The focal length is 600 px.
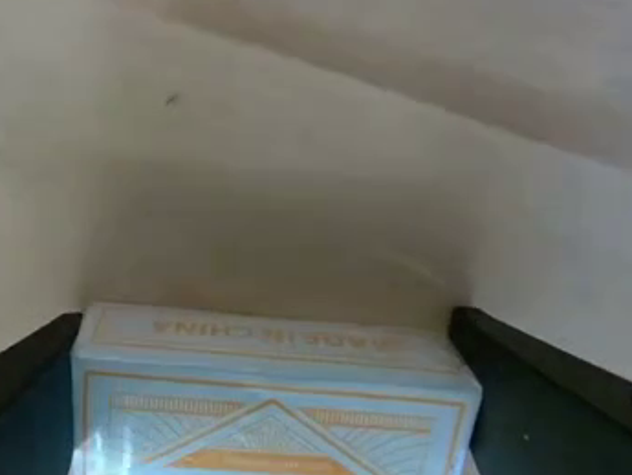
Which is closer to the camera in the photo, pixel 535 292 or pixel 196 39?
pixel 196 39

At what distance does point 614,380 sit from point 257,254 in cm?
5.2

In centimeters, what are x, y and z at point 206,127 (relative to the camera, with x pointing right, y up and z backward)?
(-1.7, 1.7, -9.0)

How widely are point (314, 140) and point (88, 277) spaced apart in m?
0.044

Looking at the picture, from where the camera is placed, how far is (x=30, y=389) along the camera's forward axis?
0.234 feet

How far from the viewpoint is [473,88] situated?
9.4cm

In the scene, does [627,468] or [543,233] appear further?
[543,233]

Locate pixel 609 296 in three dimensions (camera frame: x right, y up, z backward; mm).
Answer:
(48, -10, -108)

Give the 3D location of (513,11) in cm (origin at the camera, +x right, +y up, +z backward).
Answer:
(2.8, 3.3, -9.1)

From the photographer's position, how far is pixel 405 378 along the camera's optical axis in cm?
9.1

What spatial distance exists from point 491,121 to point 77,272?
7.0cm

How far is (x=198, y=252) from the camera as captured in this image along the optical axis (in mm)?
96

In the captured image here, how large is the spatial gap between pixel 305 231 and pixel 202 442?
0.036 meters

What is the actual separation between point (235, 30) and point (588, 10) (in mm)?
51

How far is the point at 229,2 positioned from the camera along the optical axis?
8.4cm

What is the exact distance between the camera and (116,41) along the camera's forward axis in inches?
3.30

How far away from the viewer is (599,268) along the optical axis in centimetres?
10.6

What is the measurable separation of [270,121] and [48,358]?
4.8 cm

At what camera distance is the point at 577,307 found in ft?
0.356

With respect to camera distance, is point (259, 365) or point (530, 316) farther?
point (530, 316)

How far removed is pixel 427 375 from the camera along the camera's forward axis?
0.306ft
